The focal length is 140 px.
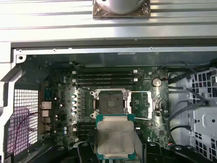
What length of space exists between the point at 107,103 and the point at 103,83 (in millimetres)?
49

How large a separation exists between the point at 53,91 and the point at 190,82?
1.142 ft

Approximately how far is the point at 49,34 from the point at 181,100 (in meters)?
0.396

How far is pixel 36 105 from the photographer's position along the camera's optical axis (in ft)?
0.960

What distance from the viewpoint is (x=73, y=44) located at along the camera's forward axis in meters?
0.191

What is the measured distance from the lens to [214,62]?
281 millimetres

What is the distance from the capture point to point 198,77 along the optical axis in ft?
1.029

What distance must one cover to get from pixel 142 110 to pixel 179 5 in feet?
1.008

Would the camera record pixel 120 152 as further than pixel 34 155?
No

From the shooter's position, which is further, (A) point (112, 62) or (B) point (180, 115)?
(B) point (180, 115)

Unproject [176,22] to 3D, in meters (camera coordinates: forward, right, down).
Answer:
(0.367, 0.189, -0.167)

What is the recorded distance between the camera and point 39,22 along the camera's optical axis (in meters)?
0.378

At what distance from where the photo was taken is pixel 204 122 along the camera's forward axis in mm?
244

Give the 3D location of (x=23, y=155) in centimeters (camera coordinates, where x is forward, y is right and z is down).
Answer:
(24.0, -15.3, 13.2)

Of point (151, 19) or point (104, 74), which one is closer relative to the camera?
point (104, 74)

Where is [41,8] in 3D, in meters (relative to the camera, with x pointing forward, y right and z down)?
(0.384, -0.190, -0.214)

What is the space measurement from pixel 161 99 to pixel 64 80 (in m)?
0.244

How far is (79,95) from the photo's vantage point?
334 mm

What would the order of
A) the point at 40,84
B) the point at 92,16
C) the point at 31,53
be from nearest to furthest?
1. the point at 31,53
2. the point at 40,84
3. the point at 92,16

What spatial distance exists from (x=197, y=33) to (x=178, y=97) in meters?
0.184

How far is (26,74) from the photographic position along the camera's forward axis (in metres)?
0.227

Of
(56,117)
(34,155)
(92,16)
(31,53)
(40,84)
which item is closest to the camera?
(31,53)

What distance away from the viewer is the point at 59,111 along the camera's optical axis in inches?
13.07
